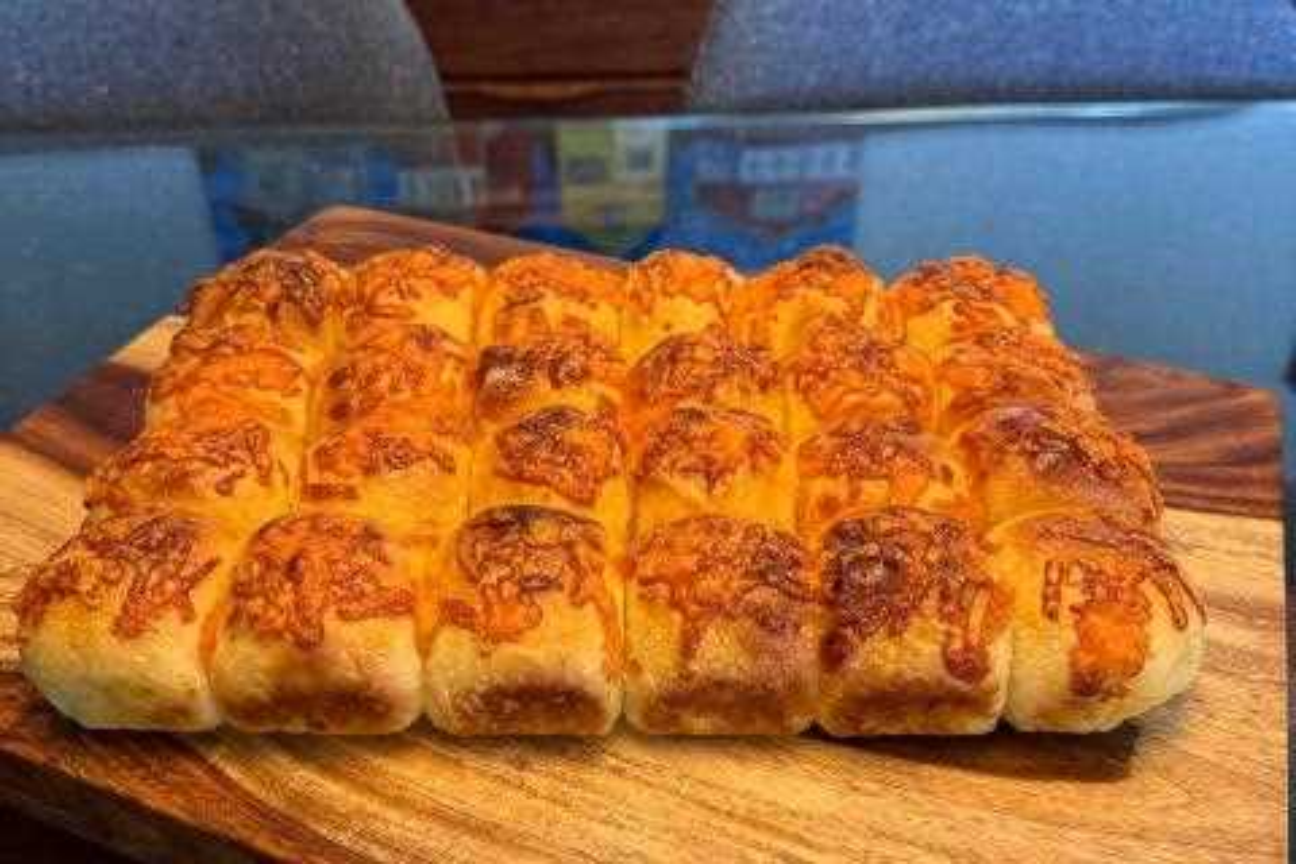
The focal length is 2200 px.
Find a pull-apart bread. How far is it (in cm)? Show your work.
Position in the image: (616, 508)
Endpoints: (90, 508), (1159, 508)
Apparent size = 1159 - 90 = 1069 px
True size ≈ 31.0 cm
Distance = focal length · true size / apparent size = 2200 · 31.0 / 1069 = 63.8 cm
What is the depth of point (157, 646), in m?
0.602
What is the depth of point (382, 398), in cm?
67.2
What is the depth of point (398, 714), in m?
0.613
